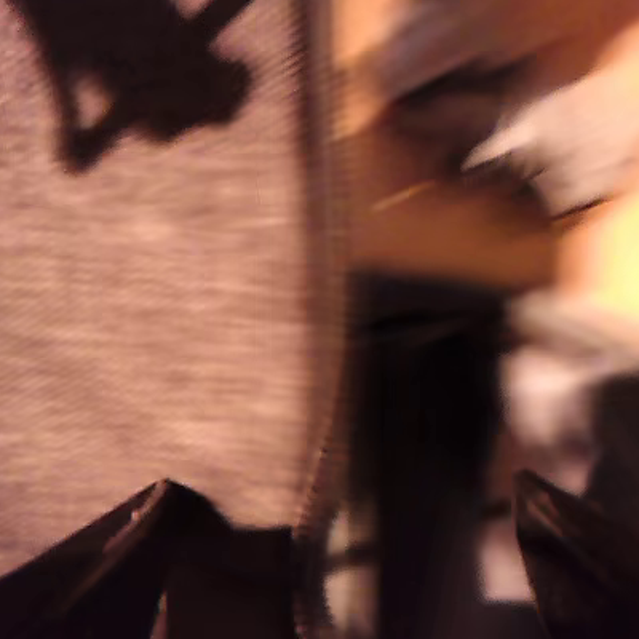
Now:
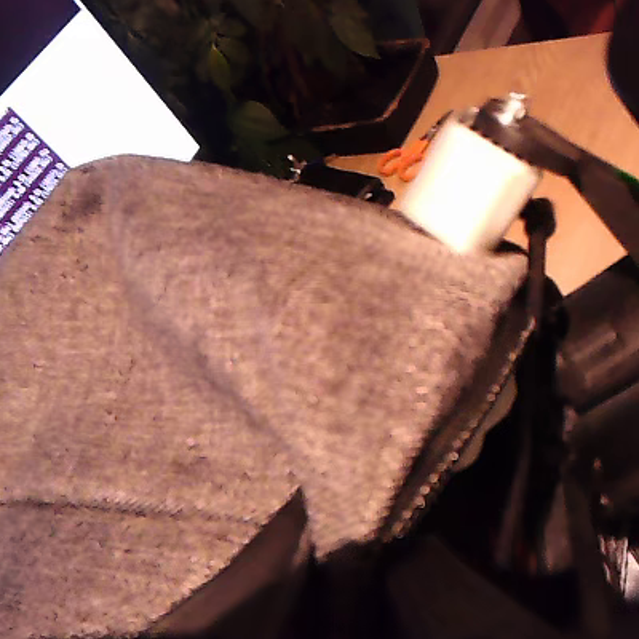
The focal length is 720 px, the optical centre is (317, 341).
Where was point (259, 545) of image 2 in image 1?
on the gripper
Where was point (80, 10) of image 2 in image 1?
out of view
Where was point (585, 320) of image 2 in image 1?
moved
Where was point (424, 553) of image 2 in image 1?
on the gripper
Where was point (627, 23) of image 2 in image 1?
moved
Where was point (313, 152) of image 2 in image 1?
out of view
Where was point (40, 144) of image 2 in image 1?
out of view
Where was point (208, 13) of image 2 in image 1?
out of view
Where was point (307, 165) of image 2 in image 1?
out of view
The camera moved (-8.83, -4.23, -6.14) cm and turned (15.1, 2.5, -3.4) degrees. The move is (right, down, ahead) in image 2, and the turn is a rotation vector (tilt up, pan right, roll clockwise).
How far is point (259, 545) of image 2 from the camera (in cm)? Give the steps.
Match in image 1: it moves with the camera, so can't triangulate
Depth ~ 10.2 cm
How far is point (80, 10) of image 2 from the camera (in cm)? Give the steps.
Match in image 1: out of view, so can't triangulate
Depth ~ 55.1 cm
